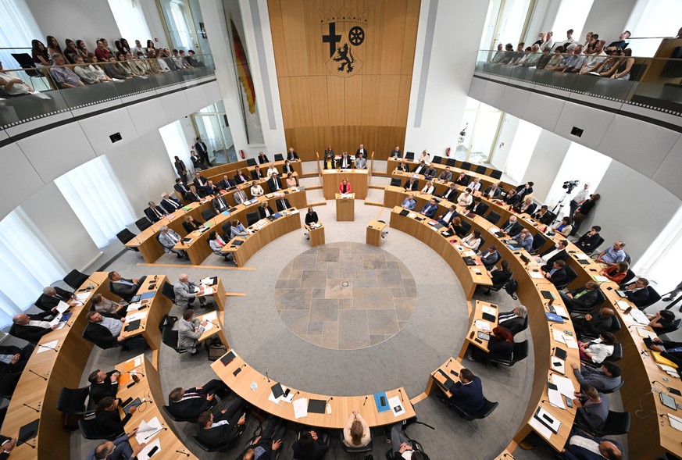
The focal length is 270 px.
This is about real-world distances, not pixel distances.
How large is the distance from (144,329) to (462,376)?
246 inches

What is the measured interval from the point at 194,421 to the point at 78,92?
7.84 meters

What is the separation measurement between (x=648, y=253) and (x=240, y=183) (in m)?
13.9

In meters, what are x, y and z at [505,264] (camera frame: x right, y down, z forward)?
(3.89, 0.81, 6.43)

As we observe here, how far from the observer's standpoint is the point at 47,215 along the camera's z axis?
7.56m

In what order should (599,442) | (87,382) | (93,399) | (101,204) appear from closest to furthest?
(599,442) < (93,399) < (87,382) < (101,204)

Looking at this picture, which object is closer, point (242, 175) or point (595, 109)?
point (595, 109)

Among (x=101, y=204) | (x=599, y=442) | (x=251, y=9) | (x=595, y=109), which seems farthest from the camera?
(x=251, y=9)

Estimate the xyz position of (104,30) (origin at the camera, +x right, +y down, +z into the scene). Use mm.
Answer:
(-8395, -7065, 9656)

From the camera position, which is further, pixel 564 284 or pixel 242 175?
pixel 242 175

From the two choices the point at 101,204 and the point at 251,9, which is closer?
the point at 101,204

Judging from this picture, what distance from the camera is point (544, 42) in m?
9.72

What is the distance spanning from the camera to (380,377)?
5543mm

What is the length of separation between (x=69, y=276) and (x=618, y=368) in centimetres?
1150

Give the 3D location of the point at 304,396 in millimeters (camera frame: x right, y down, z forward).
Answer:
(-614, 2784, 4555)

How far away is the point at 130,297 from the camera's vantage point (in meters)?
6.83

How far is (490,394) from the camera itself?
5.23 metres

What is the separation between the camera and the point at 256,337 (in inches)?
251

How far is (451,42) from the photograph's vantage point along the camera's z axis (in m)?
12.1

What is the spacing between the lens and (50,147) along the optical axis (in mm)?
5797

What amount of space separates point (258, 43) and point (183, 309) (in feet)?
38.4

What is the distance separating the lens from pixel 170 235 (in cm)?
852

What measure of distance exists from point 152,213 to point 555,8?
17.4 metres
